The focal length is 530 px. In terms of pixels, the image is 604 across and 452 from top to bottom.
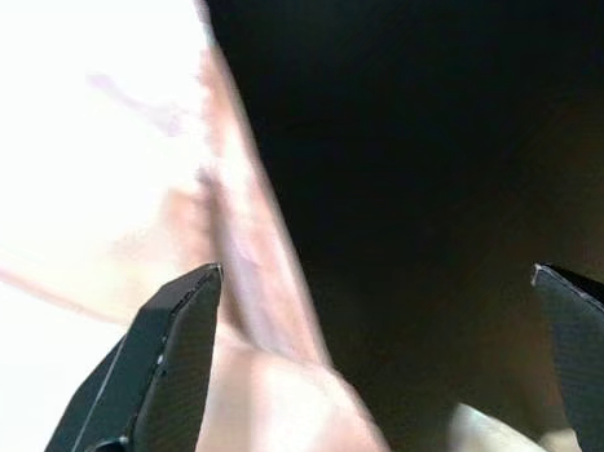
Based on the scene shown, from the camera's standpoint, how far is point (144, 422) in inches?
2.88

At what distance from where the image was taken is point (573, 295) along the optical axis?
9.5 cm

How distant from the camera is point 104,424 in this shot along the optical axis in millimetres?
71

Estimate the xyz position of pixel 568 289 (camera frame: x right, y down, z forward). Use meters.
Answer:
(0.051, 0.012, 0.097)

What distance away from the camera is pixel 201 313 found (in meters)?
0.099

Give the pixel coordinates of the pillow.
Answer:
[75, 168]

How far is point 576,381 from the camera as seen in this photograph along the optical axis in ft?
0.306

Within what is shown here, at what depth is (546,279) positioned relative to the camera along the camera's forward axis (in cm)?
10.7

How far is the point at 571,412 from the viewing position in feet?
0.312

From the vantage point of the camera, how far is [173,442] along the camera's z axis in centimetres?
8.2

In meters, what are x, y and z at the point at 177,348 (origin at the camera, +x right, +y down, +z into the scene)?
(-0.020, 0.020, 0.086)
